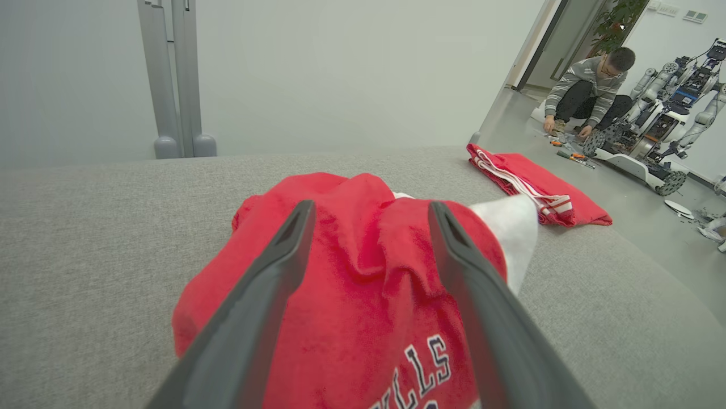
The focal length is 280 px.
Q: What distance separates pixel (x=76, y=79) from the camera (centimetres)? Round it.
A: 42 cm.
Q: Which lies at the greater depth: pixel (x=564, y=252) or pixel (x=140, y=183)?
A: Pixel (x=564, y=252).
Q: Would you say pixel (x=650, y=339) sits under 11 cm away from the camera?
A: Nope.
